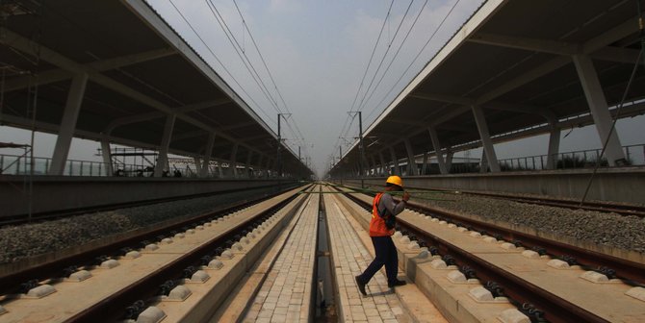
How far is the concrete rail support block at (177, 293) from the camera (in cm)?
484.0
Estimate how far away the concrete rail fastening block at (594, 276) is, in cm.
534.8
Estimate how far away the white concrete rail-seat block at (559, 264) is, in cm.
620.7
